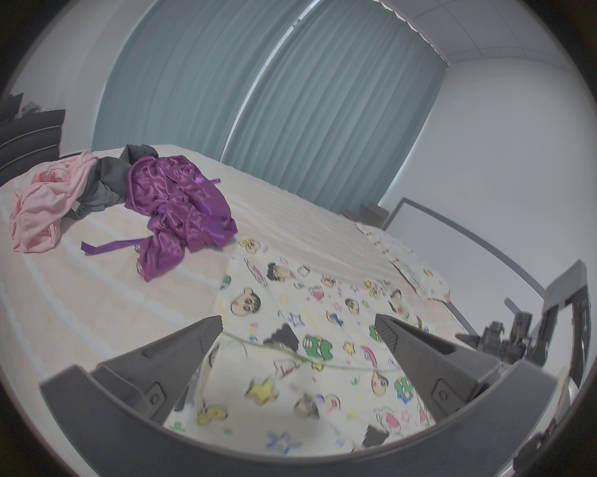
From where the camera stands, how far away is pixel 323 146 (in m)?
1.320

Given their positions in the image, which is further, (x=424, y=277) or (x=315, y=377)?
(x=424, y=277)

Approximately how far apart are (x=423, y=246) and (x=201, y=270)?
1.359 m

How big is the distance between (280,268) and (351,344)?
190mm

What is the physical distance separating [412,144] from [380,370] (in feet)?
6.726

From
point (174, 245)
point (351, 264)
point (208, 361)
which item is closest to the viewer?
point (208, 361)

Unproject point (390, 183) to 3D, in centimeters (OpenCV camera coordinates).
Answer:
(103.1, -61.4, 157.7)

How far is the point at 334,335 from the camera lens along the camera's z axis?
23.1 cm

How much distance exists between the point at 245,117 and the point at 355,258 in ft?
4.457

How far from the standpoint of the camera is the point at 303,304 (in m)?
0.263

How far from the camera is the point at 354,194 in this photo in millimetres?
1655

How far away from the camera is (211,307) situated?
19.2 cm

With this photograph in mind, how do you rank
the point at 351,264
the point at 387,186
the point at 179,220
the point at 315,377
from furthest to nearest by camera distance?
the point at 387,186
the point at 351,264
the point at 179,220
the point at 315,377

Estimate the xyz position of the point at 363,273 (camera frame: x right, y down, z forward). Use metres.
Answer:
(0.228, 0.122, 0.529)

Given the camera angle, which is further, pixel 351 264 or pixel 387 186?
pixel 387 186

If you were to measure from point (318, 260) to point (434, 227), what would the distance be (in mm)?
1107

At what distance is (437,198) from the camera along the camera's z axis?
1.021 metres

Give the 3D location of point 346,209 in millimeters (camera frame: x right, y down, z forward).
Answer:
(540, -317, 1720)

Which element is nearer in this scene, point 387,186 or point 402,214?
point 402,214

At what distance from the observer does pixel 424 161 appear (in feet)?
3.973

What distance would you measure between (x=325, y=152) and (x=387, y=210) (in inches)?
33.68

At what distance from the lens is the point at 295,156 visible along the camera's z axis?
133.2cm

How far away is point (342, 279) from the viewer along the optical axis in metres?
0.420
